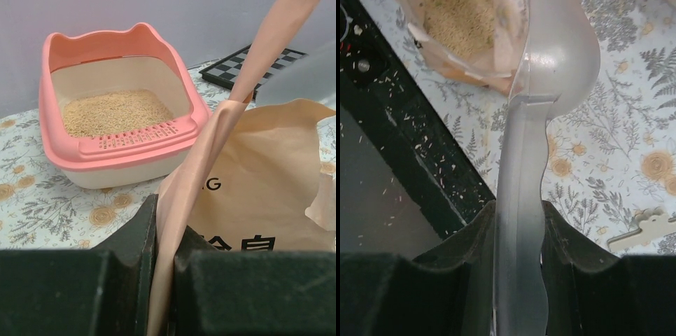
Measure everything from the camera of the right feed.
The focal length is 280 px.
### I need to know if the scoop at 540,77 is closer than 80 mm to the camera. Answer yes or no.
No.

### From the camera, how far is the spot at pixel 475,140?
About 440 mm.

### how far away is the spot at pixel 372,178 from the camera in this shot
About 485 mm.

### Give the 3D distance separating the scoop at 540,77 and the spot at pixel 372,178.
About 440 mm.

